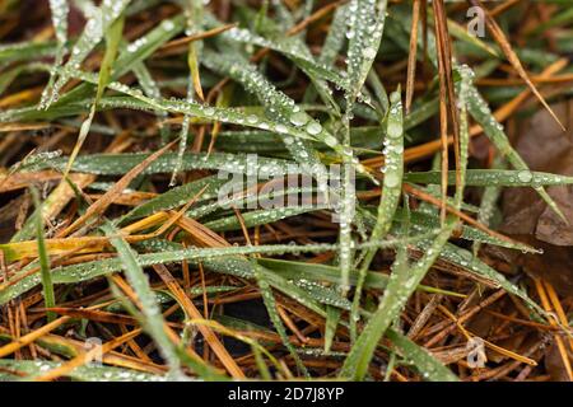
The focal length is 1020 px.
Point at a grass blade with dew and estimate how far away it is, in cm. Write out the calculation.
Position in the image: (386, 193)
Endpoints: (353, 336), (399, 87)
Apparent size = √((399 - 353)² + (336 - 87)²) = 253 px
Actual size ≈ 6.8 cm
Depth = focal length · actual size / apparent size = 1020 · 6.8 / 253 = 27.4 cm
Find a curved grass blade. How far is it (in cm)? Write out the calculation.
Position in the image: (101, 84)
Endpoints: (66, 176), (122, 17)
Apparent size = √((122 - 66)² + (176 - 17)²) = 169 px
Actual size ≈ 4.8 cm
Depth = focal length · actual size / apparent size = 1020 · 4.8 / 169 = 29.0 cm
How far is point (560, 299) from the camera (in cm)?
29.6
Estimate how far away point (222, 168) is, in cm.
29.7
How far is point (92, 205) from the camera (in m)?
0.292
